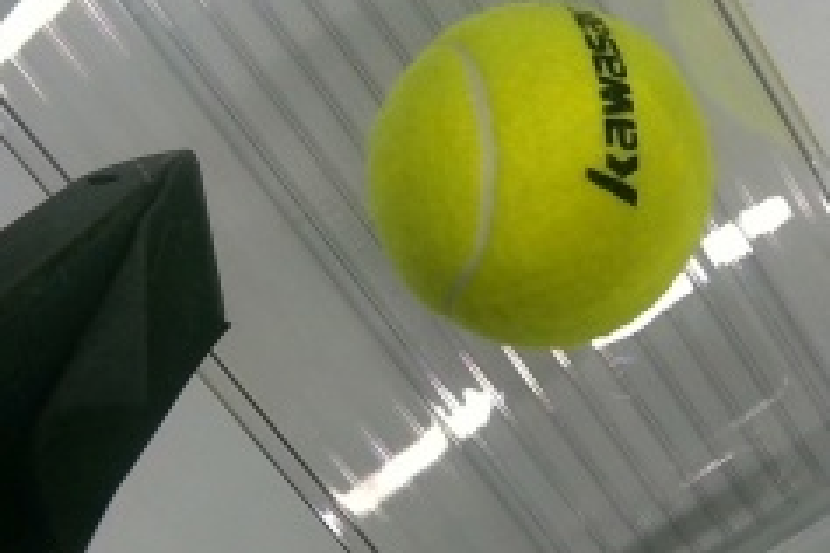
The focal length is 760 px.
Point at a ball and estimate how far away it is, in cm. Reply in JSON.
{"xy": [541, 173], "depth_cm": 11.9}
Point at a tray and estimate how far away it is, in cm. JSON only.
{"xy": [768, 509], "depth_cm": 21.2}
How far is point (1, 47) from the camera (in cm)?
17.2
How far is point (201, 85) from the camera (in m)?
0.18
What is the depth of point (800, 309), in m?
0.20
